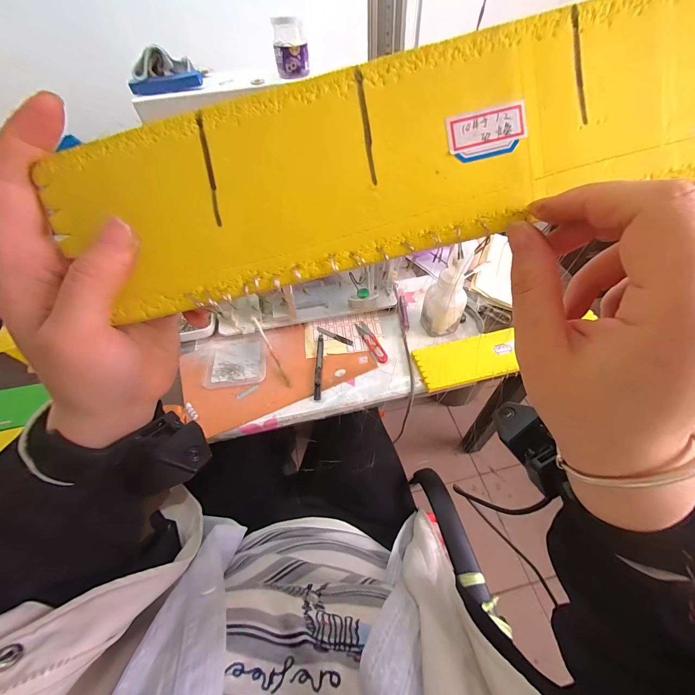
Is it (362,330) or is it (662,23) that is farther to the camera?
(362,330)

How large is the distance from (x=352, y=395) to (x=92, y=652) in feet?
1.224

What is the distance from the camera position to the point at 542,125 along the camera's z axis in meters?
0.135

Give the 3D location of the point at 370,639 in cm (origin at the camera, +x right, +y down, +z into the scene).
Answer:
(1.5, 19.5, 20.6)

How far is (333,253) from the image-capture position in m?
0.146

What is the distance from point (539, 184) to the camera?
0.140 meters

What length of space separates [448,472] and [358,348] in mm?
736

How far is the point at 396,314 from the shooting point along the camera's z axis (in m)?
0.612

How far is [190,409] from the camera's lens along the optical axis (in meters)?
0.502

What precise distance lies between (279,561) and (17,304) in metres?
0.319

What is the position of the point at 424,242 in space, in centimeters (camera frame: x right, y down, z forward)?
(3.6, -4.9, 14.5)

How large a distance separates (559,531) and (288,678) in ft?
0.698

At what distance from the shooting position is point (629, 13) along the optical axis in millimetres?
127

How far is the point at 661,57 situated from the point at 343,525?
19.25 inches

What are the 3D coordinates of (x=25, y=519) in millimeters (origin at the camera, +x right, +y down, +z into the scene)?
(-203, 109, 195)

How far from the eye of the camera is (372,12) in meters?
0.333

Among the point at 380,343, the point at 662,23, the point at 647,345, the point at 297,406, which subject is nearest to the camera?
the point at 647,345

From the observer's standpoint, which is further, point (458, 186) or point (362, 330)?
point (362, 330)

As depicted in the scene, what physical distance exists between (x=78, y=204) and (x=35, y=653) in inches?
9.81

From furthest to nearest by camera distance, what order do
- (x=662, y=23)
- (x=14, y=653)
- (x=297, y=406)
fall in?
(x=297, y=406) > (x=14, y=653) > (x=662, y=23)

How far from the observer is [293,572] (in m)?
0.311

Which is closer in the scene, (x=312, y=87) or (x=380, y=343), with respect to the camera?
(x=312, y=87)

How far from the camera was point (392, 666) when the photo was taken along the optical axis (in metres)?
0.190
